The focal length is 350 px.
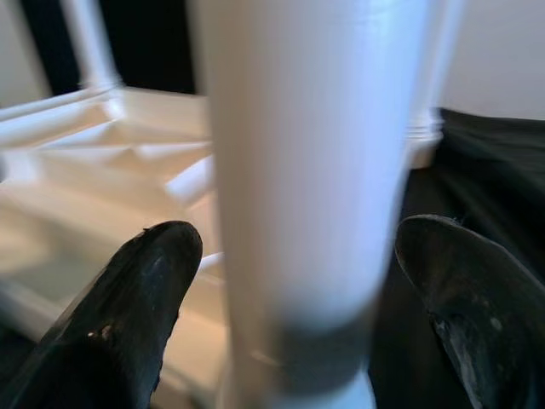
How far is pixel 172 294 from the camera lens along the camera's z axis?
8.0 centimetres

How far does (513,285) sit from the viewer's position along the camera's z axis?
6.2 centimetres

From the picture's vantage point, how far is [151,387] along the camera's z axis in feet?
0.236

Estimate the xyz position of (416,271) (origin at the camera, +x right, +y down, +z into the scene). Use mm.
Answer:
(37, 18, 88)

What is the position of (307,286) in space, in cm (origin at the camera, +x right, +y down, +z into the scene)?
(0.8, 2.0, 7.9)

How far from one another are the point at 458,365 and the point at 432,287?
1.7 cm

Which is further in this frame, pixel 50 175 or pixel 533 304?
pixel 50 175

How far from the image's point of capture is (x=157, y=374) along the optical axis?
2.97 inches

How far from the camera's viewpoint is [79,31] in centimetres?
48.7

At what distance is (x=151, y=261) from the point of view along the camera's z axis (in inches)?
2.87

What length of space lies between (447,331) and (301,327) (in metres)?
0.032

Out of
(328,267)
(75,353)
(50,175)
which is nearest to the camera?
(75,353)

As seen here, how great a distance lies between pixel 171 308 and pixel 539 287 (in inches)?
2.93

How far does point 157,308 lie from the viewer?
7.2 cm

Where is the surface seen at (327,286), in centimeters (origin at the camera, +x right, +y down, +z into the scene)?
(1.3, 2.0, 8.1)

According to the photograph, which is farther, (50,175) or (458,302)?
(50,175)

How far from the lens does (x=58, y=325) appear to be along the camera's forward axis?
0.060m

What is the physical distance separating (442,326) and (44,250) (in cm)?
26.3

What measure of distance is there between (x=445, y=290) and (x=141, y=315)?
6.4cm

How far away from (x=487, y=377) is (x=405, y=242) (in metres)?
0.035

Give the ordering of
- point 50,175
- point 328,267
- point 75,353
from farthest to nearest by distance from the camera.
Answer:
point 50,175 > point 328,267 > point 75,353

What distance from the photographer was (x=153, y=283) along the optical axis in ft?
0.233

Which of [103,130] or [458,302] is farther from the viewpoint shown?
[103,130]
